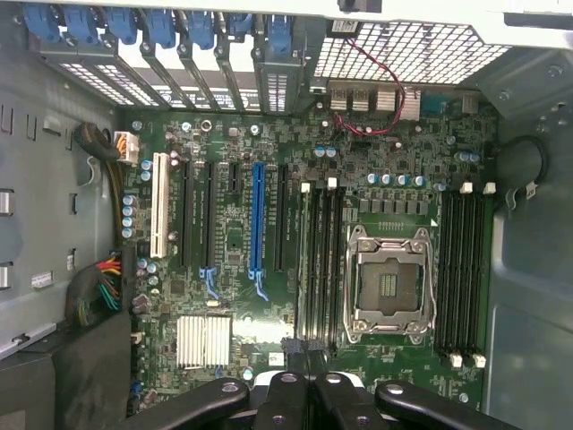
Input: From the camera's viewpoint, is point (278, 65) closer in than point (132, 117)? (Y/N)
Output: Y
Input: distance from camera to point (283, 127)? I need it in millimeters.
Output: 304 mm
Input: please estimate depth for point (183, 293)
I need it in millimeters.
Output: 305 mm
